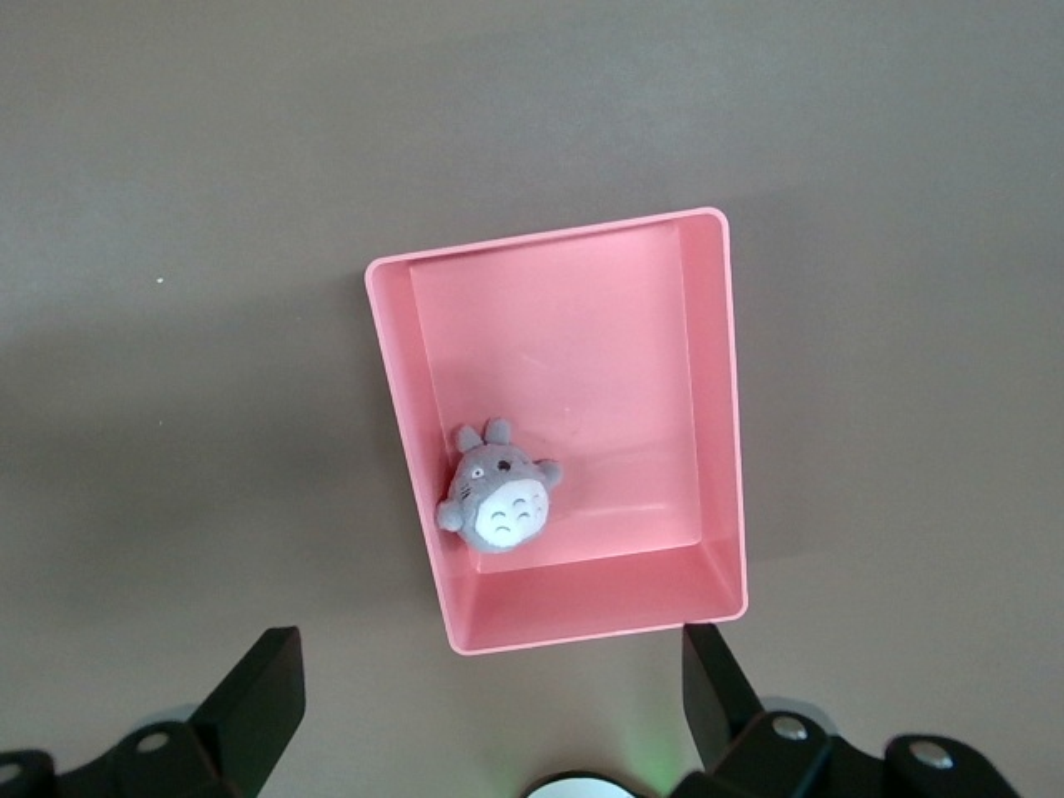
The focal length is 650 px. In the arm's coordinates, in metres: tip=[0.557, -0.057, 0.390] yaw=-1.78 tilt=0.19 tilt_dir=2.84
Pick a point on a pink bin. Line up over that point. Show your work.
Pink bin: at (589, 336)
Going straight down, the gripper lands at: (525, 330)
Offset right in the image ≈ 0.053 m
Offset up in the image ≈ -0.006 m
Image right, in the arm's axes = (cos(yaw), sin(yaw)) = (cos(-1.78), sin(-1.78)) = (-0.208, -0.978)
Image up, in the arm's axes = (-sin(yaw), cos(yaw)) = (0.978, -0.208)
Move = offset right · image right + offset up · image up = 0.053 · (-0.208, -0.978) + (-0.006) · (0.978, -0.208) = (-0.017, -0.051) m
New position = tip + move = (0.557, -0.057) + (-0.017, -0.051) = (0.540, -0.108) m
Length of the move = √((-0.017)² + (-0.051)²) = 0.054 m
Lined up before moving (within 0.02 m)? 0.054 ≥ 0.02, so no
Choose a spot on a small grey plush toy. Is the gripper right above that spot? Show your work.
Small grey plush toy: at (496, 506)
Going straight down, the gripper lands at: (525, 330)
Offset right in the image ≈ -0.023 m
Offset up in the image ≈ -0.127 m
Image right, in the arm's axes = (cos(yaw), sin(yaw)) = (cos(-1.78), sin(-1.78)) = (-0.208, -0.978)
Image up, in the arm's axes = (-sin(yaw), cos(yaw)) = (0.978, -0.208)
Move = offset right · image right + offset up · image up = -0.023 · (-0.208, -0.978) + (-0.127) · (0.978, -0.208) = (-0.119, 0.049) m
New position = tip + move = (0.557, -0.057) + (-0.119, 0.049) = (0.438, -0.008) m
Length of the move = √((-0.119)² + 0.049²) = 0.129 m
Lined up (within 0.02 m)? 0.129 ≥ 0.02, so no
